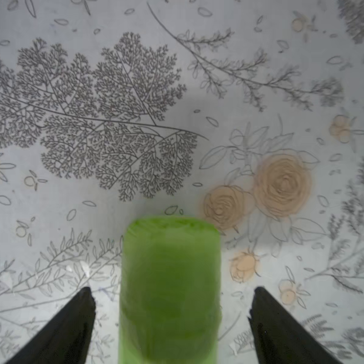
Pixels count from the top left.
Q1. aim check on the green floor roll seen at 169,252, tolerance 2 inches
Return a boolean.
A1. True

